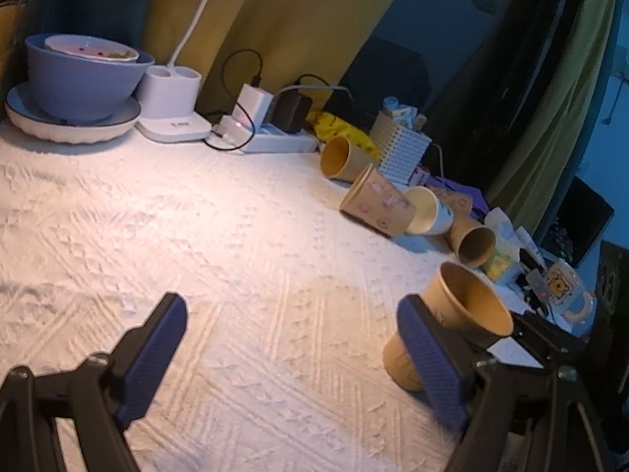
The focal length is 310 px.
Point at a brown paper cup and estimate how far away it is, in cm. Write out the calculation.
Pixel: (343, 159)
Edges: (331, 178), (356, 145)
Span in the image = √((356 - 331)² + (178 - 145)²) = 41 px
True span ≈ 6.4 cm
Depth = focal length × true span / span in the image = 310 × 6.4 / 41 = 48.4 cm
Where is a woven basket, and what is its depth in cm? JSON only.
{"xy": [402, 148], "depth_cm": 57.8}
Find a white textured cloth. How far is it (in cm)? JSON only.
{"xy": [28, 253], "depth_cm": 14.4}
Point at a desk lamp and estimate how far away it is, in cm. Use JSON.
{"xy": [169, 88], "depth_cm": 35.2}
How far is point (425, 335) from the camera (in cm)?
9.1
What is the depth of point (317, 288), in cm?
25.5
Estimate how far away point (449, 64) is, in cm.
97.8
